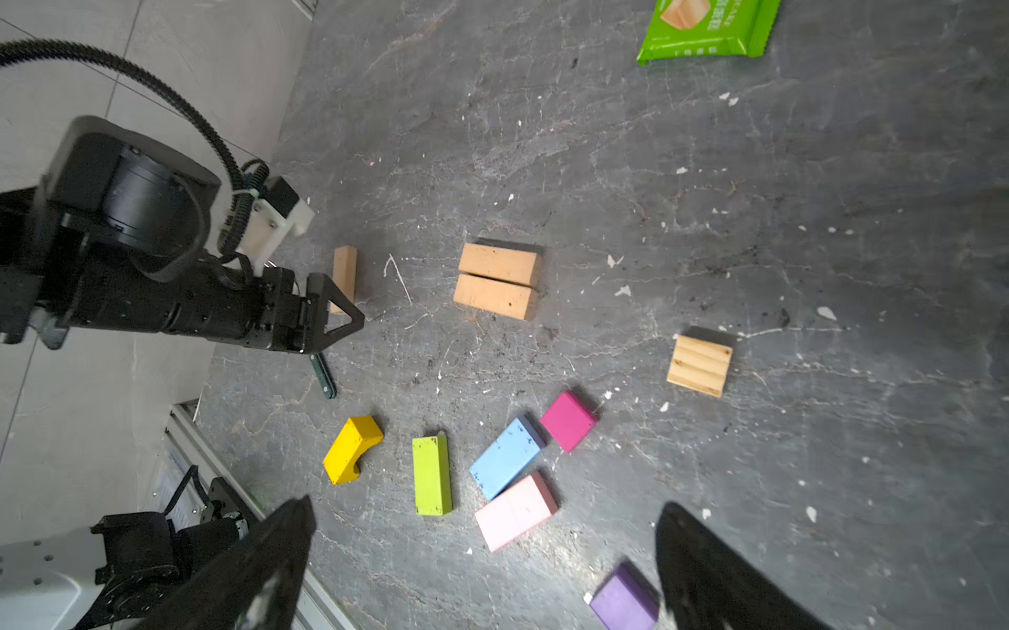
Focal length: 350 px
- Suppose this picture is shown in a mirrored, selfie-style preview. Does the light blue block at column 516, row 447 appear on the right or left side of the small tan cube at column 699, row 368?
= right
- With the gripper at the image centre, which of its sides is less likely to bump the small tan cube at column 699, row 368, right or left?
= left
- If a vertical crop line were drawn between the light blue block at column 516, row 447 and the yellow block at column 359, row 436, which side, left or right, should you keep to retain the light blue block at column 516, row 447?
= right
